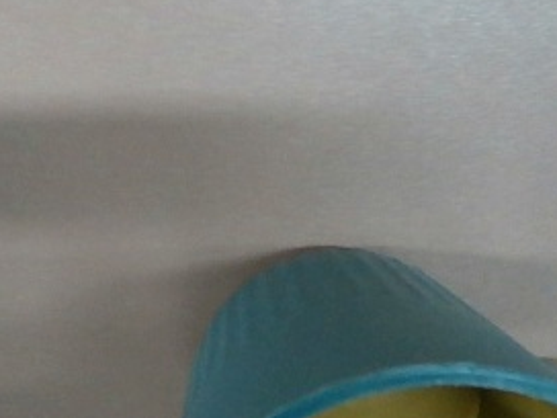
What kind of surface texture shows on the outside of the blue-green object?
Faint ridges
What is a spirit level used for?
A spirit level is used to check whether a surface is perfectly horizontal or vertical.
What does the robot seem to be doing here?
Possibly reaching for a cup-like object
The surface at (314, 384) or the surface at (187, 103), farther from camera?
The surface at (187, 103)
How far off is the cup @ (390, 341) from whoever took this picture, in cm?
Approx. 12.1 cm
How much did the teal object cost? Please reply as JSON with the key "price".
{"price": "can't tell from the photo"}
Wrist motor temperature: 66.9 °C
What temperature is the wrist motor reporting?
The wrist motor is reporting 66.9 °C.
